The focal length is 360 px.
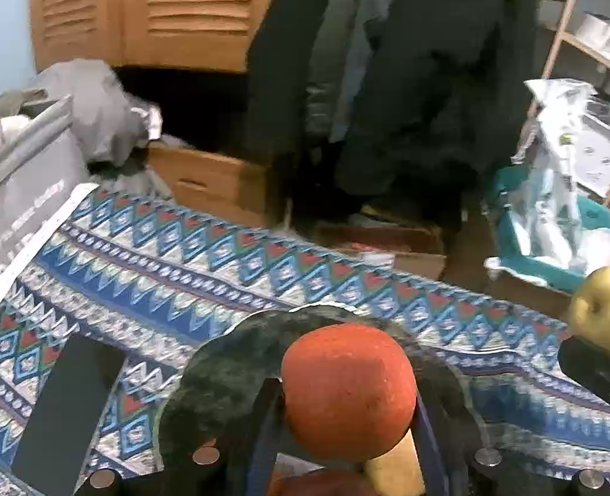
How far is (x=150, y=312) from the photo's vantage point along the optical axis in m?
0.34

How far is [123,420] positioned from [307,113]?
0.51 meters

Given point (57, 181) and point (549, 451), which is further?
point (57, 181)

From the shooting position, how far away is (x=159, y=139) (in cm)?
83.9

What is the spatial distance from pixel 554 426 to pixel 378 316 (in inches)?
8.81

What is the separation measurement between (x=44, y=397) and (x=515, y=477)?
35.4 centimetres

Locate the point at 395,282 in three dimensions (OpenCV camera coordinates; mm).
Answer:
(96, 36, 373)

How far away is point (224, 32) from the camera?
0.59 m

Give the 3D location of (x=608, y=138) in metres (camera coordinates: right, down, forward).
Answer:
(0.653, -0.276, 0.560)

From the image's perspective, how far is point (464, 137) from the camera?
1.873 ft

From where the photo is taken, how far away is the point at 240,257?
0.38 metres

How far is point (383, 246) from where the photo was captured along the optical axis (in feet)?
2.53

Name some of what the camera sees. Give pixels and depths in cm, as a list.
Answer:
- dark green plate (223, 374): 29.8 cm
- blue patterned tablecloth (160, 274): 36.5 cm
- yellow fruit (396, 470): 20.1 cm
- dark flat phone (65, 415): 23.9 cm

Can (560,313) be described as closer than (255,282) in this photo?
No

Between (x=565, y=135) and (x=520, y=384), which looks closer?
(x=520, y=384)

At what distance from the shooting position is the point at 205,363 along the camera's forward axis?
10.99 inches

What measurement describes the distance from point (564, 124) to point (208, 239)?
0.54m

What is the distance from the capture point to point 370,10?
0.43 m
